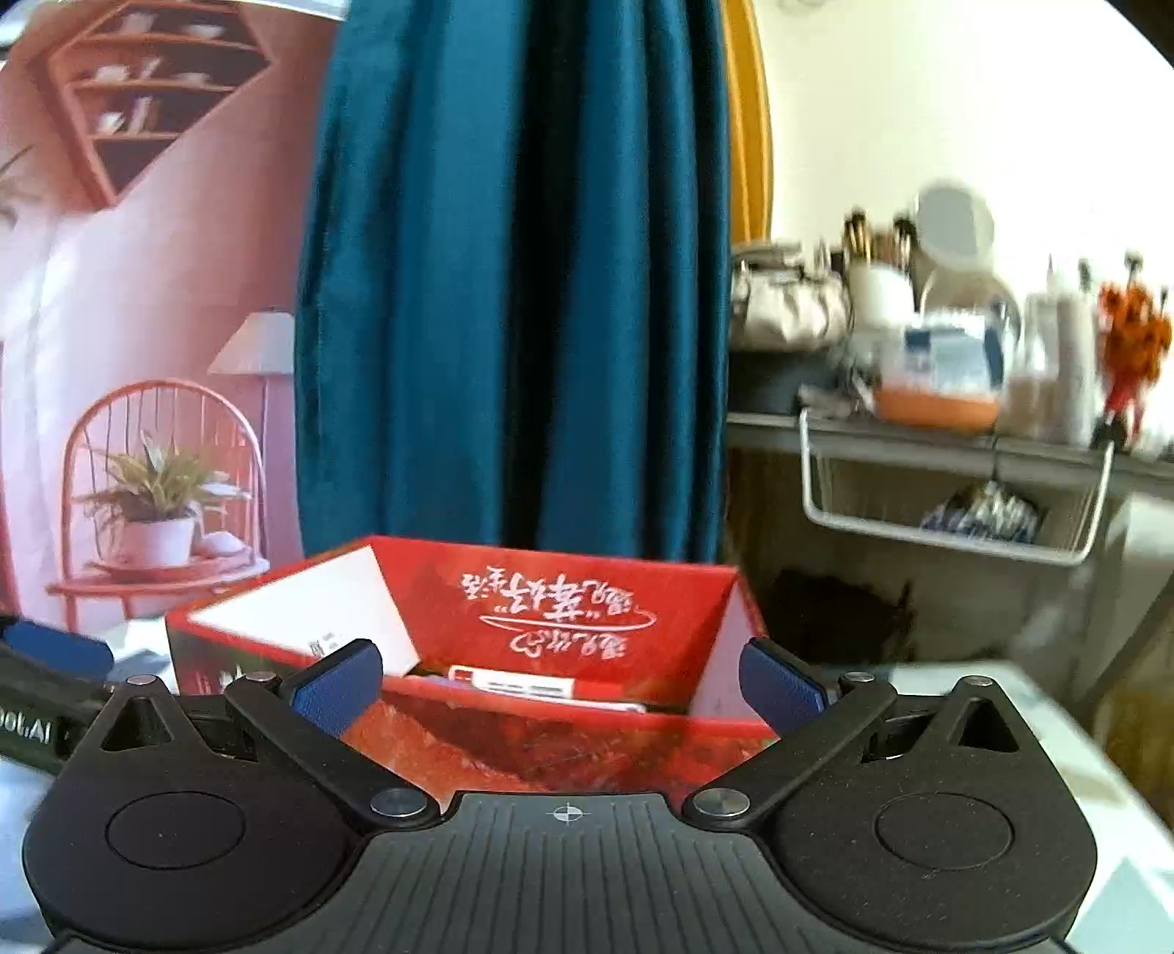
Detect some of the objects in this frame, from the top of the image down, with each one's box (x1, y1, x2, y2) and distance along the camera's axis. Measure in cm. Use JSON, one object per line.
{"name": "teal curtain", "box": [295, 0, 729, 561], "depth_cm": 51.0}
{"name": "yellow curtain", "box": [721, 0, 773, 245], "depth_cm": 81.5}
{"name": "round mirror", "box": [914, 183, 995, 272], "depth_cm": 68.6}
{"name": "beige bag", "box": [730, 244, 850, 352], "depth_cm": 58.1}
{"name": "orange bowl", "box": [874, 387, 999, 433], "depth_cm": 43.5}
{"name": "white wire basket", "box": [798, 410, 1114, 567], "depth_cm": 57.5}
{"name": "red cardboard box", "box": [166, 537, 774, 804], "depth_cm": 39.3}

